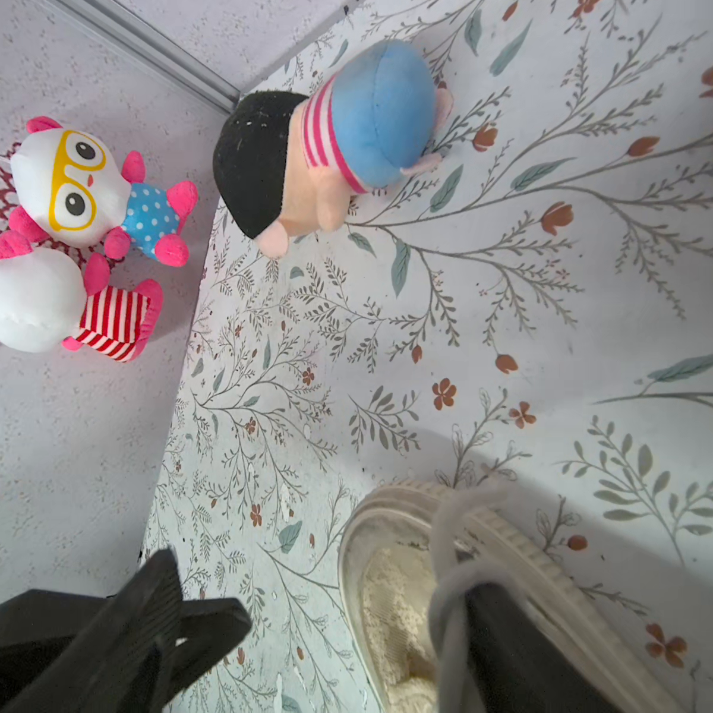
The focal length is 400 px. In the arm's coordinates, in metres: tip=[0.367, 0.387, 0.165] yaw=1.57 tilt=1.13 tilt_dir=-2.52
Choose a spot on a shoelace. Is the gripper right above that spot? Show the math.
Shoelace: at (449, 593)
Spot straight below the gripper: (559, 549)
Offset right in the picture ≈ 0.020 m (measured in the arm's xy plane; from this camera angle, the point appears left of the landing spot)
Offset up in the picture ≈ -0.002 m
Picture right, in the arm's axes = (cos(yaw), sin(yaw)) = (cos(1.57), sin(1.57)) = (0.001, 1.000)
Picture up, in the arm's axes = (-sin(yaw), cos(yaw)) = (-1.000, 0.001)
Move = offset right × picture right + offset up × picture up = 0.020 × (0.001, 1.000) + (-0.002) × (-1.000, 0.001) = (0.002, 0.020) m
Goal = tip + move = (0.367, 0.387) + (0.002, 0.020) = (0.369, 0.407) m
Length of the move = √(0.002² + 0.020²) = 0.02010 m
Lined up (within 0.02 m)? 0.02010 ≥ 0.02, so no
